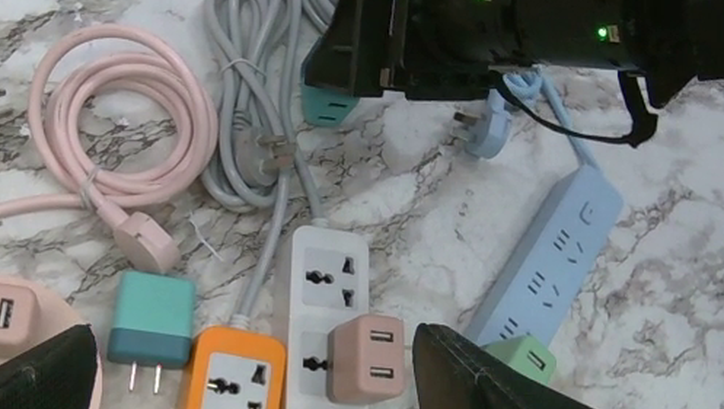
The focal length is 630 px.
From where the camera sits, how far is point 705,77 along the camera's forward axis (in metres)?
0.229

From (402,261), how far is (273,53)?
0.166 m

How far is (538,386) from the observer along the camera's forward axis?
0.350 ft

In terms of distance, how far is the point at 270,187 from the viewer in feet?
1.250

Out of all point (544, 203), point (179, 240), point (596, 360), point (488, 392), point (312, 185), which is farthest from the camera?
point (544, 203)

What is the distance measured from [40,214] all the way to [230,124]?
0.120 metres

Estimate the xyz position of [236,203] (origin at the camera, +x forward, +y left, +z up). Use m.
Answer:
(0.363, 0.074, 0.001)

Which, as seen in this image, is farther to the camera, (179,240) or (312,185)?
(312,185)

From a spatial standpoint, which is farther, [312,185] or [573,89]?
[573,89]

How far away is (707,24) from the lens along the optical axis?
0.217 meters

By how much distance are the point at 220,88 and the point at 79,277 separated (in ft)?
0.503

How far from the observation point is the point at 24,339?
0.788ft

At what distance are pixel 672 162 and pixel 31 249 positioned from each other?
1.694ft

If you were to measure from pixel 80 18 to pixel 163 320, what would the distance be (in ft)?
0.672

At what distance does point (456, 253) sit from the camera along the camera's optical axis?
44.5 centimetres

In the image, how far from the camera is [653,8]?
23.9 centimetres

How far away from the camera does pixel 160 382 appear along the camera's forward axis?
0.327 metres

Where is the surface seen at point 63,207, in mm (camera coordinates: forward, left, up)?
(338, 168, -1)

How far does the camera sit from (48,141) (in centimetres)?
34.2

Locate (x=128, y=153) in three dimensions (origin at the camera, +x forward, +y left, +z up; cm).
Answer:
(36.8, 14.0, 3.1)

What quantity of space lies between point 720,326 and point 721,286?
37 mm

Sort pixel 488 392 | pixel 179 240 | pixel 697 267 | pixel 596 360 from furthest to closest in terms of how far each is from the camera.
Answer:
pixel 697 267 > pixel 596 360 > pixel 179 240 > pixel 488 392

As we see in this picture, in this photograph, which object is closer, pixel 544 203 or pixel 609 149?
pixel 544 203
